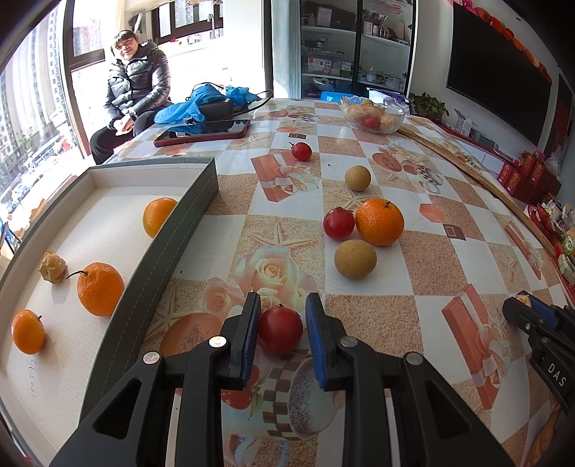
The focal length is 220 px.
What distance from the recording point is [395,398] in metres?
0.057

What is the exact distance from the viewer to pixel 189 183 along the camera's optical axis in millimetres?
205

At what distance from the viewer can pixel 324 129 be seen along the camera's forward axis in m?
0.328

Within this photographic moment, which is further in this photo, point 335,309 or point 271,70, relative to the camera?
point 271,70

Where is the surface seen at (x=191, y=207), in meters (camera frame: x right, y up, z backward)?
(-0.069, 0.028, -0.157)

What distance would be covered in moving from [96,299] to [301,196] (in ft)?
0.597

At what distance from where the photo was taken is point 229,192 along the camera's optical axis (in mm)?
205

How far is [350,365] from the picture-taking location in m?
0.067

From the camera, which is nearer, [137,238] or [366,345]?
[366,345]

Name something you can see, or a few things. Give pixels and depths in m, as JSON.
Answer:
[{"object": "red fruit", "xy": [280, 329], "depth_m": 0.102}, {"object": "tray", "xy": [199, 194], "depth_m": 0.167}]

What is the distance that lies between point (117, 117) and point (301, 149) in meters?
1.380

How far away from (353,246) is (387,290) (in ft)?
0.131

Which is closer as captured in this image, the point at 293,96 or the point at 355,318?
the point at 355,318

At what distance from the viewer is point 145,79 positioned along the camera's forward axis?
32.48 inches

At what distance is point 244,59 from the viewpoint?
41.89 inches

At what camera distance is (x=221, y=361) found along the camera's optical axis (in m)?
0.069

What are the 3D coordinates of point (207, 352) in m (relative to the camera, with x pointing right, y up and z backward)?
(-0.026, -0.038, -0.069)

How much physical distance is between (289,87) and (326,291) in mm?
1549
